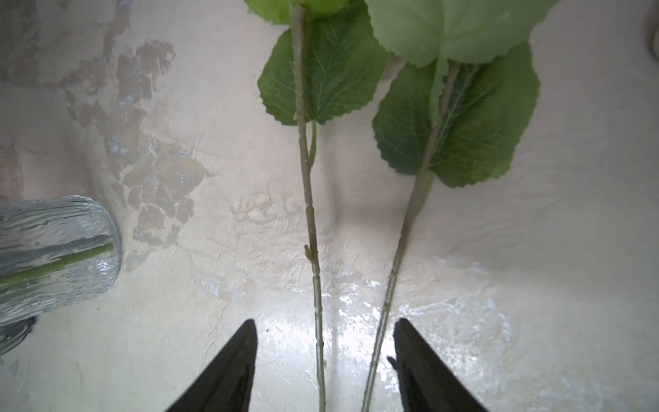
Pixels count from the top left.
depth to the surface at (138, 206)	18.9 centimetres.
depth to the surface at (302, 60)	12.0 centimetres.
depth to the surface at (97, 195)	20.3 centimetres.
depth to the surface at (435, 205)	12.5 centimetres.
